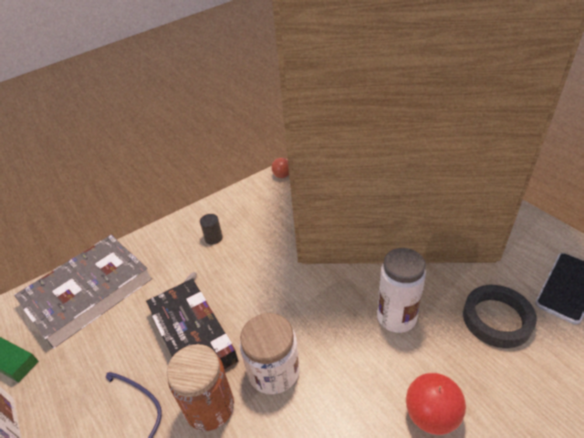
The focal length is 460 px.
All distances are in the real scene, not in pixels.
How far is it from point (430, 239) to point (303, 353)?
0.295m

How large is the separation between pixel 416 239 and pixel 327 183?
20.1 centimetres

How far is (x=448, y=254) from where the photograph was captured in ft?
2.692

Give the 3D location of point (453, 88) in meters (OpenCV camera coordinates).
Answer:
(0.213, -0.172, 0.602)

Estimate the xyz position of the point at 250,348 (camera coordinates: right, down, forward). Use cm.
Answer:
(-5.7, 17.7, 62.5)

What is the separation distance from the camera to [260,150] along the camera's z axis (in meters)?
2.525

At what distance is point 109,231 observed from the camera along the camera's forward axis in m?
2.133

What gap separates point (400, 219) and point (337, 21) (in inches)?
13.70

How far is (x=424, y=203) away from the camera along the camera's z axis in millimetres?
742

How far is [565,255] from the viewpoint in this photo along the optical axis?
0.820m

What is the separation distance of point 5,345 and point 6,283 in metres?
1.411

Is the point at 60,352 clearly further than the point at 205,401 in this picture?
Yes

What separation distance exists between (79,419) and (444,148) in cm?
66.9

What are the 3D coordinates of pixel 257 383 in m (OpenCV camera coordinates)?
(-0.050, 0.239, 0.661)

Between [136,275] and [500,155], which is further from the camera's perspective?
[136,275]

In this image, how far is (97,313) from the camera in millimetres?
801

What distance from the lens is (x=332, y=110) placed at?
24.96 inches

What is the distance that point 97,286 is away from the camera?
0.816m

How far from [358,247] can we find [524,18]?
43.3 cm

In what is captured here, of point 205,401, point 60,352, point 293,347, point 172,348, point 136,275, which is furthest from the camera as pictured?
point 136,275

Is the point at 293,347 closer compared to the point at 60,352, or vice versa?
the point at 293,347

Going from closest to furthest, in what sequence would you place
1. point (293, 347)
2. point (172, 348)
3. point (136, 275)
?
point (293, 347) < point (172, 348) < point (136, 275)

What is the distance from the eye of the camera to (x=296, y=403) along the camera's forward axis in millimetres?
666
